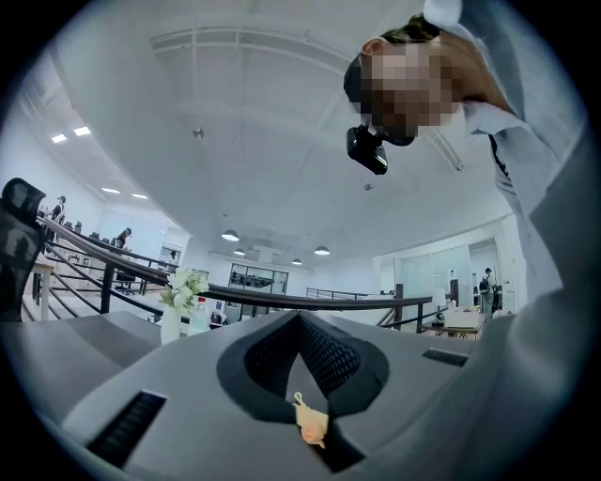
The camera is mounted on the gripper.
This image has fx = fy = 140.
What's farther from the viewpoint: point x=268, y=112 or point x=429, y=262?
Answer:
point x=429, y=262
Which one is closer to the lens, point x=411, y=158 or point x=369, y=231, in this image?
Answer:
point x=411, y=158
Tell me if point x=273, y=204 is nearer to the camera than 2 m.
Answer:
no
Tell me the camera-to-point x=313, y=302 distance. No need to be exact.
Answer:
about 0.8 m
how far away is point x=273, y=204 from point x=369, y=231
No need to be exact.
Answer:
about 3.1 m
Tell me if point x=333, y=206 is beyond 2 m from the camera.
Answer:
yes
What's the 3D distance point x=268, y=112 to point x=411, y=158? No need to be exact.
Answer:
about 2.8 m
